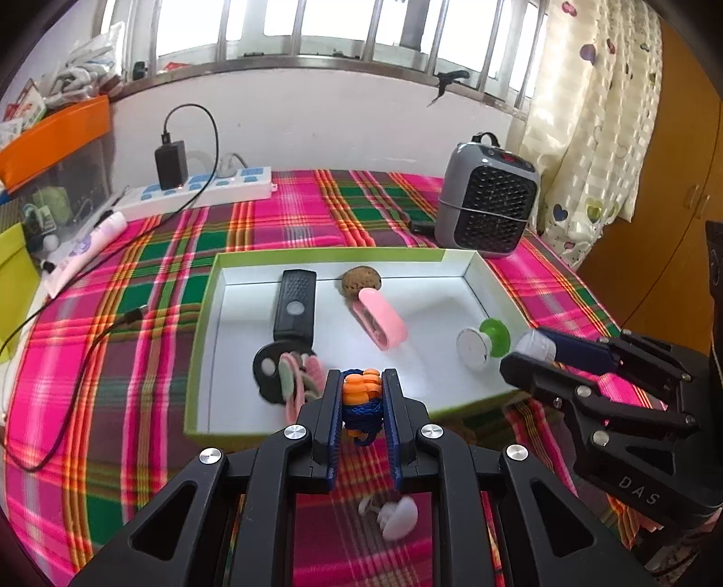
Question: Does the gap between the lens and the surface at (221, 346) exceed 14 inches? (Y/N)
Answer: N

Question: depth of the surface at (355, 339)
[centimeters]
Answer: 20.5 centimeters

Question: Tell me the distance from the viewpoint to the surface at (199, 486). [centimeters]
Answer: 5.0 centimeters

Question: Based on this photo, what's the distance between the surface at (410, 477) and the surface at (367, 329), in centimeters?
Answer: 14.7 centimeters

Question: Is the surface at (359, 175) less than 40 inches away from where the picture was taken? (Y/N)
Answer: Y

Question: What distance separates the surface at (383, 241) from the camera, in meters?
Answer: 0.299 meters

